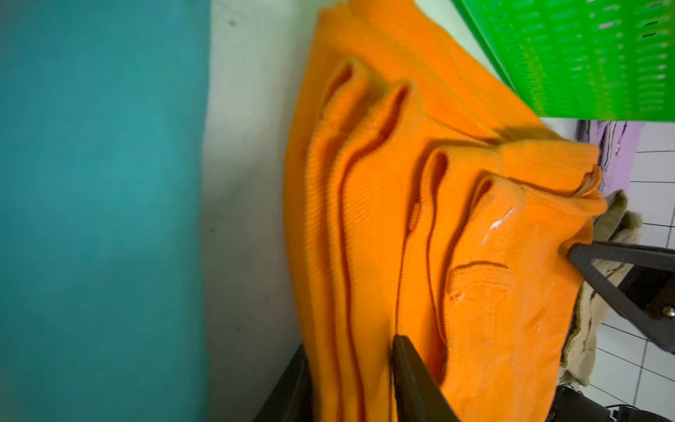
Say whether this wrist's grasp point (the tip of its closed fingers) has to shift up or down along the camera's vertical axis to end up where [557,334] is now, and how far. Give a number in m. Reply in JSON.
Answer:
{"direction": "down", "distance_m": 0.056}

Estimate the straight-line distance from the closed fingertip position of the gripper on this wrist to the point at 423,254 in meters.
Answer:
0.049

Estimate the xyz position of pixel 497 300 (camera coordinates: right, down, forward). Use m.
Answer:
(0.092, 0.050, 0.141)

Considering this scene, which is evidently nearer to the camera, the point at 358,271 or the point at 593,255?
the point at 358,271

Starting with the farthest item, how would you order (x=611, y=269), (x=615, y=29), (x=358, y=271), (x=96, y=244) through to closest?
1. (x=611, y=269)
2. (x=615, y=29)
3. (x=358, y=271)
4. (x=96, y=244)

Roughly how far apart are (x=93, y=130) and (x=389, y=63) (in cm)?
7.9

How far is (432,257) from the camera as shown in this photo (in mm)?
108

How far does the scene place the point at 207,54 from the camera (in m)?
0.060

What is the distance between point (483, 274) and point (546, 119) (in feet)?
0.600

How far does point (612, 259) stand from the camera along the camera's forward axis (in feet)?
0.623

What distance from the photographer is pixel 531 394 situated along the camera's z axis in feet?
0.660

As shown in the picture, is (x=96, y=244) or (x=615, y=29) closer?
(x=96, y=244)

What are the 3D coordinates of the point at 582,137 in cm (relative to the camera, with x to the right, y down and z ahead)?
(28.9, -8.3, 28.5)

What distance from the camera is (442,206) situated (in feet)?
0.340

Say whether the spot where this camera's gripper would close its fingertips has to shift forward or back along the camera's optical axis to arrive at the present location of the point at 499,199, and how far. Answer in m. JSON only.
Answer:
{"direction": "forward", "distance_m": 0.028}

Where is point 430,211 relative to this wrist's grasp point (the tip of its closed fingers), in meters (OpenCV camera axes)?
(0.038, -0.050, 0.007)

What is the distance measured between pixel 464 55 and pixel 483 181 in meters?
0.059

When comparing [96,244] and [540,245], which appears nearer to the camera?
[96,244]

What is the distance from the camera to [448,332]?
0.383 ft

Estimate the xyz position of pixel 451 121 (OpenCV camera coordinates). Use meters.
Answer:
(0.050, -0.039, 0.109)

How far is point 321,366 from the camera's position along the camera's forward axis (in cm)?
7.2

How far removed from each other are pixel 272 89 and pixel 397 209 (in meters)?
0.058

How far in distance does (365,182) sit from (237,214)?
0.134 ft

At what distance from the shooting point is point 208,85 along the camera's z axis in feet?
0.203

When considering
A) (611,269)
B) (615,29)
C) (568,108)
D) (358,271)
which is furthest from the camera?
(611,269)

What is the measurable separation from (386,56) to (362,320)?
0.080 metres

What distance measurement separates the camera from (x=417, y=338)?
0.362 ft
